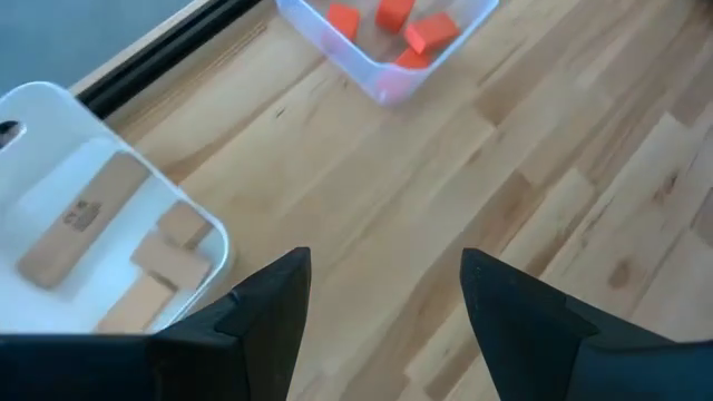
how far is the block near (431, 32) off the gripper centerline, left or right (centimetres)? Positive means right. 6.2
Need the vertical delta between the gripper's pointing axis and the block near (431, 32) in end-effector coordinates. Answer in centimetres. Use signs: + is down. -9.4
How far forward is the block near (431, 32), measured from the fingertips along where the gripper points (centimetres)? 30.5
